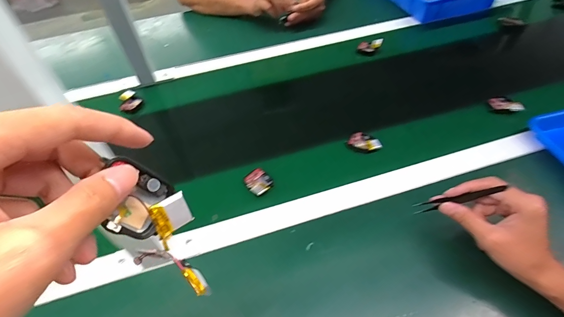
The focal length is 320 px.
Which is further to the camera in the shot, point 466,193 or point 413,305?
point 413,305

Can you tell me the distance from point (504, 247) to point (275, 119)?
0.99 metres

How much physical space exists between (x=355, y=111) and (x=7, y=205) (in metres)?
1.03

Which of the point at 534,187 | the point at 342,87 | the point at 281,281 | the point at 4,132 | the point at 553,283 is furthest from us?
the point at 342,87

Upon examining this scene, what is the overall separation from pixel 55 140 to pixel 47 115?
11 millimetres

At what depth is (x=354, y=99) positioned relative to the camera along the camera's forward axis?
105.7 centimetres

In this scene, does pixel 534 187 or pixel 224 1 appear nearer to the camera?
pixel 534 187

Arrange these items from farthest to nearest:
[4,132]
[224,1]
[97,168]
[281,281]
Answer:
[224,1]
[281,281]
[97,168]
[4,132]

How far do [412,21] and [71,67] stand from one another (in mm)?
879

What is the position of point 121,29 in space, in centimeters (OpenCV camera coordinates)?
(-31.2, -25.0, 61.9)

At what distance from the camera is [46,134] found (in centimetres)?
13.6

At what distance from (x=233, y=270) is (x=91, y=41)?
69.8cm

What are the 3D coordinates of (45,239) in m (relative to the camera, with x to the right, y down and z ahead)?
(-0.090, 0.031, 0.121)

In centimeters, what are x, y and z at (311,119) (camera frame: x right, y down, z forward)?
(11.5, -15.1, 122.5)

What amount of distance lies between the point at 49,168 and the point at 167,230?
7.0cm

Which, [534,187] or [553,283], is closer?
[553,283]

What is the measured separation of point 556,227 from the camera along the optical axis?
0.44 meters

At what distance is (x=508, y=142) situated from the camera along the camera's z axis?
55.2 centimetres

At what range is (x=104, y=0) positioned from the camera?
57.9 cm

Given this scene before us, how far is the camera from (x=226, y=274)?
61.9 cm

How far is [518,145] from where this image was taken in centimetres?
54.6

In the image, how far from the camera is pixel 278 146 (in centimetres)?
135.0

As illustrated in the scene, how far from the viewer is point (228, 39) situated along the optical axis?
97.4cm
